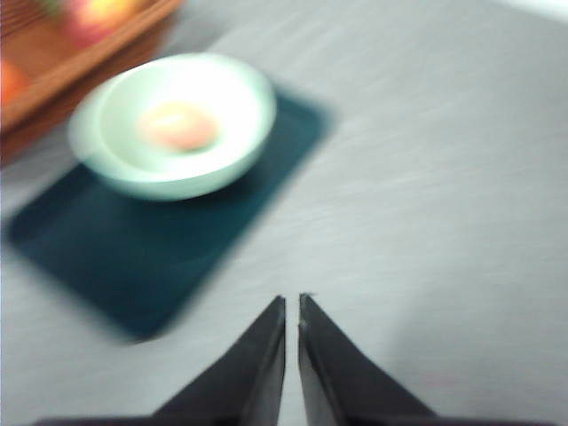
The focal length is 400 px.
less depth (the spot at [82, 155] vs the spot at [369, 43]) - The spot at [82, 155].
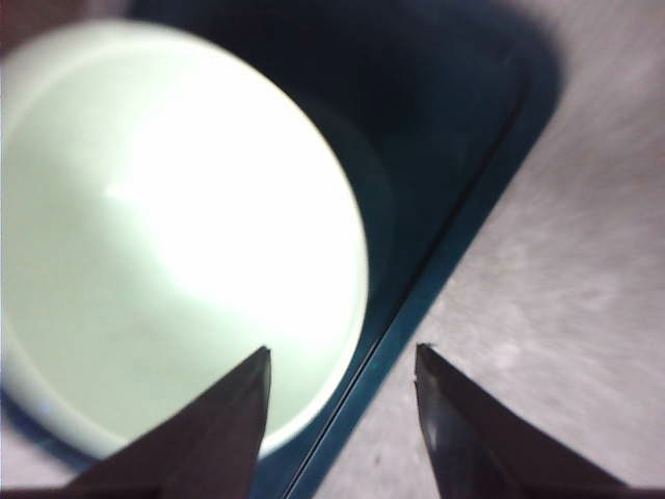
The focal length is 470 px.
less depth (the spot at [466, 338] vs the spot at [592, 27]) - The spot at [592, 27].
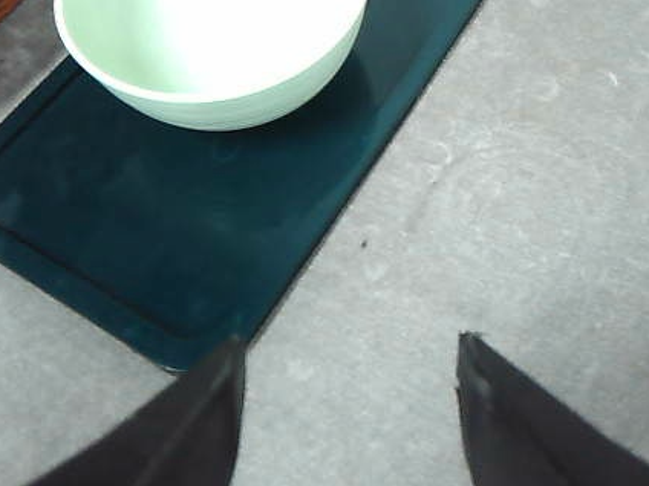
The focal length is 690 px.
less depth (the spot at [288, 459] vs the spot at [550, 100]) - The spot at [288, 459].
